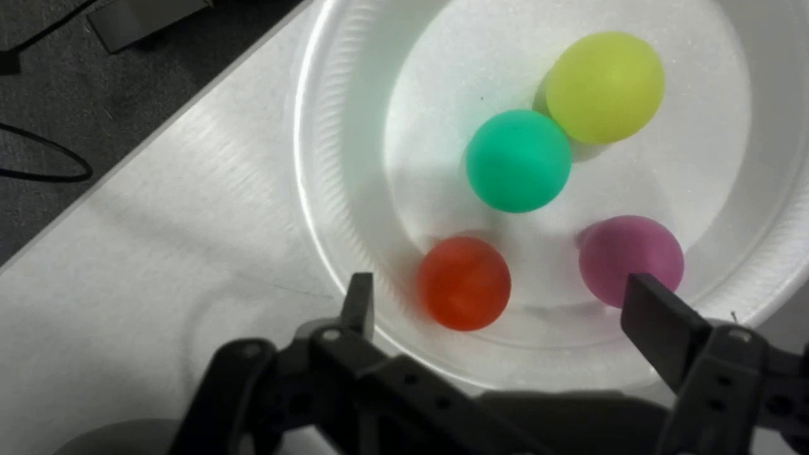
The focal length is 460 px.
If this image were shown on a transparent display and viewed from its front, is the red ball at pixel (465, 283) to the right or left of the pink ball at pixel (626, 259)? Answer: Left.
If this photo were flipped horizontally, left to right, would the red ball at pixel (465, 283) be on the left or right side of the pink ball at pixel (626, 259)? Answer: Right.
